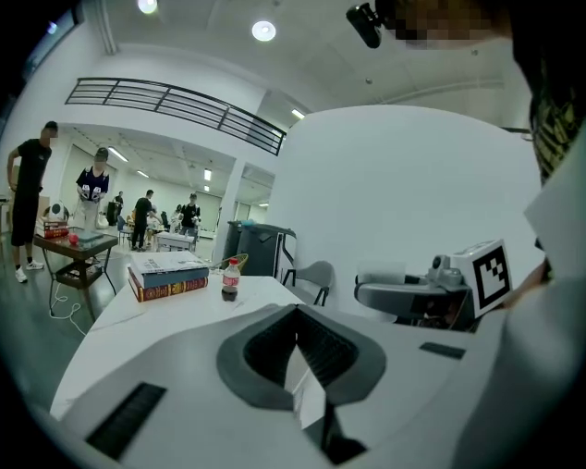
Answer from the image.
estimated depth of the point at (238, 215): 6.01 metres
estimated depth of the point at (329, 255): 1.53 metres
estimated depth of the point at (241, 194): 5.44 metres
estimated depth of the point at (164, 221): 4.61 metres
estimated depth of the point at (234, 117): 2.63 metres
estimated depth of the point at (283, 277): 1.67 metres
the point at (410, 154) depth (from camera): 0.97 metres
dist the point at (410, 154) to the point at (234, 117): 3.61 metres
